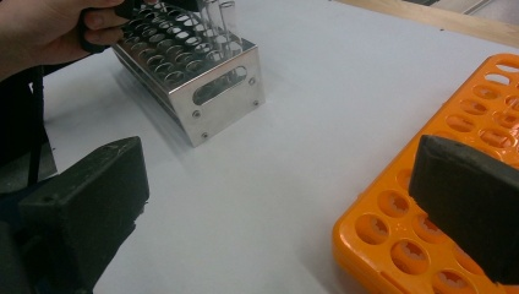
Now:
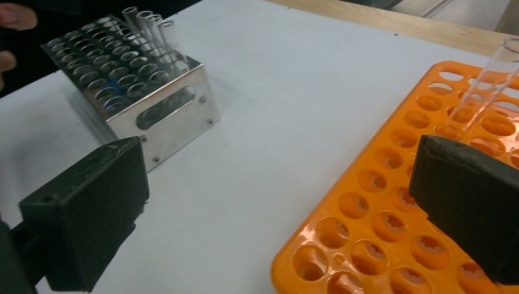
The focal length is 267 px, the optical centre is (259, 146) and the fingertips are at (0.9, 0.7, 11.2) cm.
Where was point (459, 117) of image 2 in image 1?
[517, 106]
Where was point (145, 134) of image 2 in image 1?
[198, 109]
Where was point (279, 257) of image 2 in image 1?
[341, 222]
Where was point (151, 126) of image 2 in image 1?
[204, 102]
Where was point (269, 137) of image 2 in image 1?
[314, 121]
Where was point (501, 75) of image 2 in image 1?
out of view
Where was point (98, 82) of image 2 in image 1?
[156, 58]
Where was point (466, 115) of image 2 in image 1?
out of view
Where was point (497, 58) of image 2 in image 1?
out of view
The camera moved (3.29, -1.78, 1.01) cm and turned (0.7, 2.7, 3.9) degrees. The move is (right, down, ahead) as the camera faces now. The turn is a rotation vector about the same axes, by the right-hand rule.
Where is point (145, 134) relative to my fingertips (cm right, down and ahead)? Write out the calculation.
Same point in image 1: (198, 109)
Lens distortion: small
Without the rotation = (198, 109) rotated by (-0.7, -2.7, -3.9) degrees = (182, 117)
Disparity in x = 182 - 145 = 37 px
Pixels from centre = 182 - 259 = -77 px
Depth = (focal length * move right - pixels from centre * move ahead) / disparity = (267 * 3.29 - (-77) * 1.01) / 37 = (878.43 - (-77.77)) / 37 = 956.2 / 37 = 25.8 cm
Right of the camera = (x - centre x) * depth / focal length = (145 - 259) * 25.8 / 267 = -11.0 cm
Down from the camera = (y - centre y) * depth / focal length = (134 - 146) * 25.8 / 267 = -1.2 cm
Offset = (right, down, depth) - fingertips = (-11.0, -1.2, 25.8) - (0.9, 0.7, 11.2) = (-11.9, -1.9, 14.6) cm
Between the fingers? no
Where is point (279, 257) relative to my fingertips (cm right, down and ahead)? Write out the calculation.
Same point in image 1: (341, 222)
Lens distortion: small
Without the rotation = (341, 222) rotated by (-0.7, -2.7, -3.9) degrees = (333, 219)
Disparity in x = 333 - 279 = 54 px
Pixels from centre = 333 - 259 = 74 px
Depth = (focal length * move right - pixels from centre * move ahead) / disparity = (267 * 3.29 - 74 * 1.01) / 54 = (878.43 - 74.74) / 54 = 803.69 / 54 = 14.9 cm
Right of the camera = (x - centre x) * depth / focal length = (279 - 259) * 14.9 / 267 = 1.1 cm
Down from the camera = (y - centre y) * depth / focal length = (257 - 146) * 14.9 / 267 = 6.2 cm
Offset = (right, down, depth) - fingertips = (1.1, 6.2, 14.9) - (0.9, 0.7, 11.2) = (0.2, 5.5, 3.7) cm
Between the fingers? no
